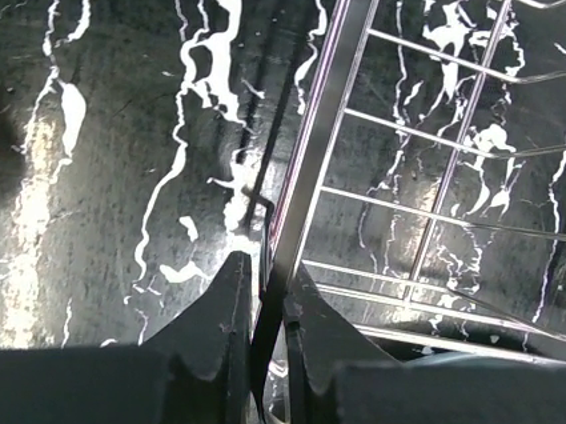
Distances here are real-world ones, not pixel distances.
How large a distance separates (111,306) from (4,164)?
0.071m

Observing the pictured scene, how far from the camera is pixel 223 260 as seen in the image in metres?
0.226

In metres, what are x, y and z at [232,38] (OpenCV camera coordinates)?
(-0.020, -0.069, 0.205)

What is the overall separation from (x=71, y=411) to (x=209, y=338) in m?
0.056

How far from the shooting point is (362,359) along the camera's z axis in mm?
80

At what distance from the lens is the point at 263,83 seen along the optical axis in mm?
212

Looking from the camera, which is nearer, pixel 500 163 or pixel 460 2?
pixel 460 2

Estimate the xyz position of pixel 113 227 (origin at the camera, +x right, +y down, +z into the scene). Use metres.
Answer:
(-0.070, 0.006, 0.213)

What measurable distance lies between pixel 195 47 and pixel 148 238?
80mm

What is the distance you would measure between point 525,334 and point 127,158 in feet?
0.708

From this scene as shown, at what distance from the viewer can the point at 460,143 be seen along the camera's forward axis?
23.6cm

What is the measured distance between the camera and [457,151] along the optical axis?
23.7 centimetres

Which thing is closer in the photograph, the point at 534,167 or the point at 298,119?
the point at 298,119

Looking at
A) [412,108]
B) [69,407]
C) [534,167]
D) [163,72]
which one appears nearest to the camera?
[69,407]

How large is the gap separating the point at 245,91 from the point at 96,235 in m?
0.085

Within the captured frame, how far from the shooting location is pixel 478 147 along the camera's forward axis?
0.785 feet

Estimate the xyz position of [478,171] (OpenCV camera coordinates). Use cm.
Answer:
(9.1, -1.9, 24.2)

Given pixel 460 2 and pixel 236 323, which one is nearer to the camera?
pixel 236 323

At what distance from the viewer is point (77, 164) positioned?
204 mm

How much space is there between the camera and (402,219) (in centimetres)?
24.0

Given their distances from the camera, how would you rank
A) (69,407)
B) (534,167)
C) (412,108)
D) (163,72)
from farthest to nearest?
(534,167) → (412,108) → (163,72) → (69,407)

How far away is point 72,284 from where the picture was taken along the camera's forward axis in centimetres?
21.5
